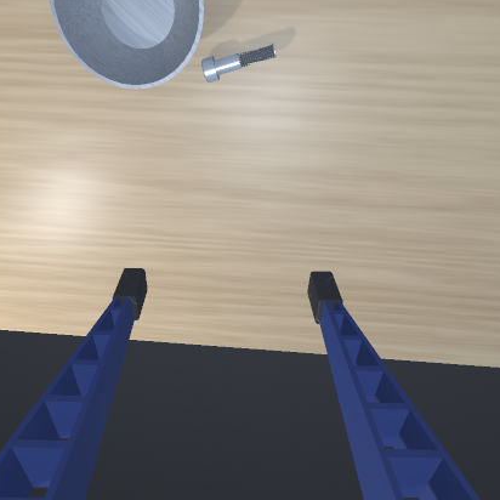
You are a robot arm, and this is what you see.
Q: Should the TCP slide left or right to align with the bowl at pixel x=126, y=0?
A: left
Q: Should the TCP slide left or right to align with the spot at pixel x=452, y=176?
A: right
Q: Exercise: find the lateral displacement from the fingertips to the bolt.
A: 0.4 cm to the right
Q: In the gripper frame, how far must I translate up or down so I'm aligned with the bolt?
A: 5.7 cm up
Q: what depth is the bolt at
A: 27.5 cm
